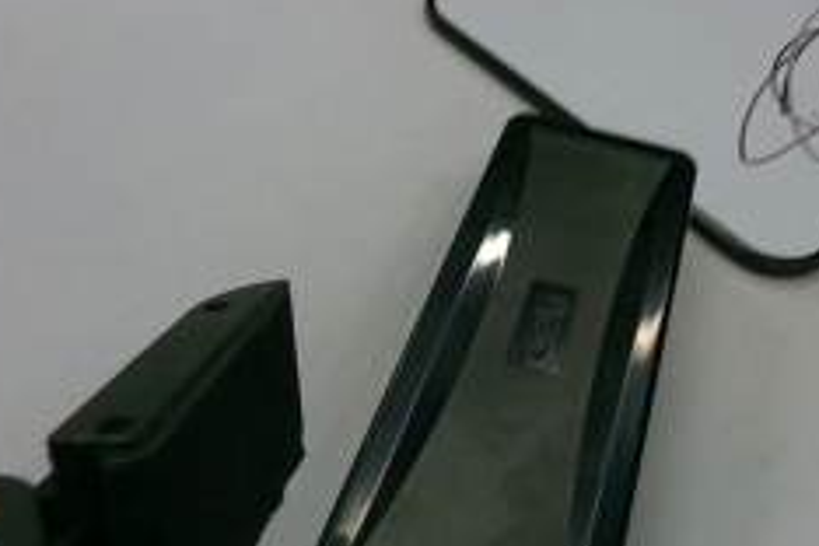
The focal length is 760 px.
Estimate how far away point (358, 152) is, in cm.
21.8
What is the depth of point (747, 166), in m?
0.223
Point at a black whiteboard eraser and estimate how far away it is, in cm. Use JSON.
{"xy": [474, 540], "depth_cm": 12.9}
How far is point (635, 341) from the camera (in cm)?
15.6
